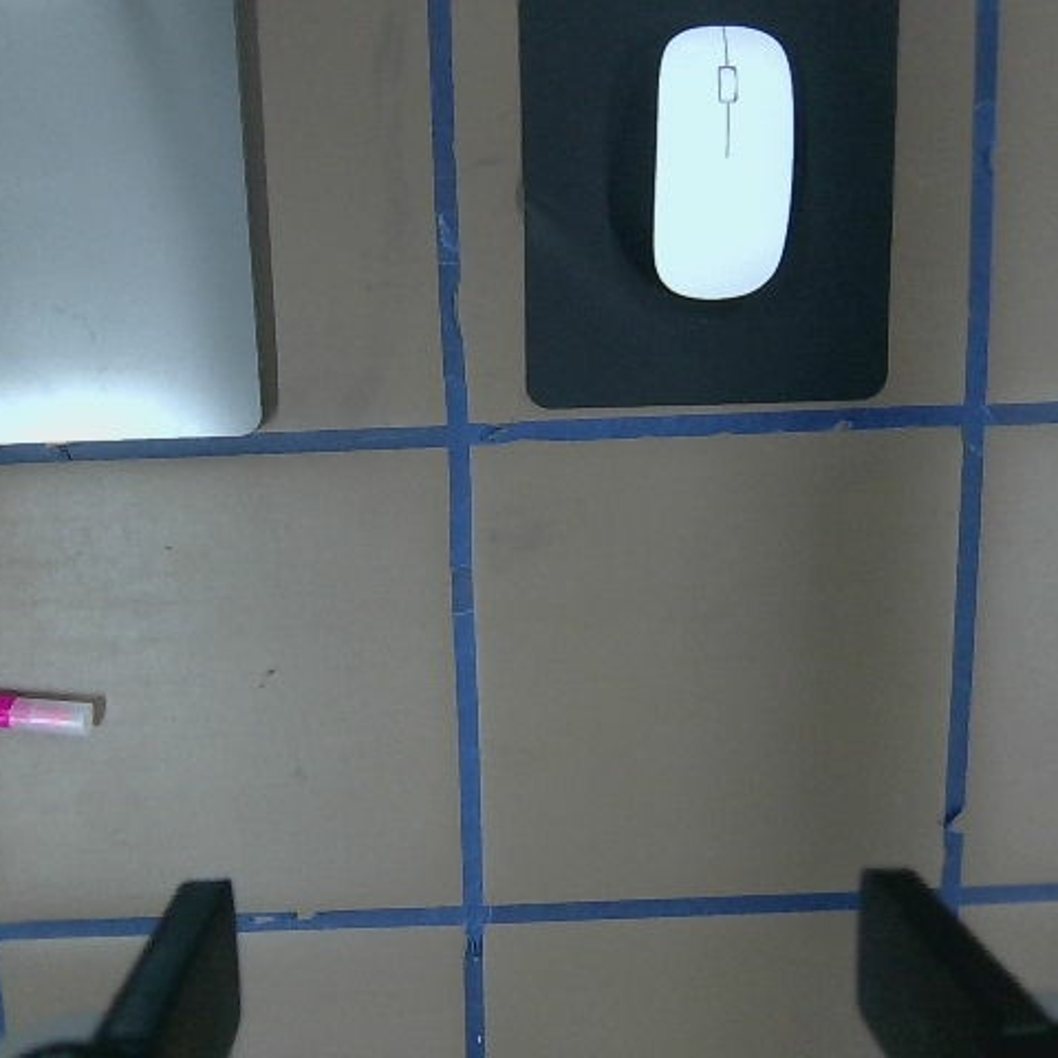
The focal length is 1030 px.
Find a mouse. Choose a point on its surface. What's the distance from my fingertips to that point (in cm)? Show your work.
Where the fingertips would meet: at (540, 898), depth ≈ 16.0 cm
Mouse: at (721, 192), depth ≈ 43.6 cm
Forward = object depth - fingertip depth = 43.6 - 16.0 = 27.6 cm
Right of the fingertips ≈ 9.7 cm
Down from the fingertips ≈ -20.1 cm
Total distance = √(forward² + right² + down²) = √(27.6² + 9.7² + (-20.1)²) = 35.5 cm
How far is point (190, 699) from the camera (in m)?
0.50
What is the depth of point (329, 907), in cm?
51.5
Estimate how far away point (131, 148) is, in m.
0.45
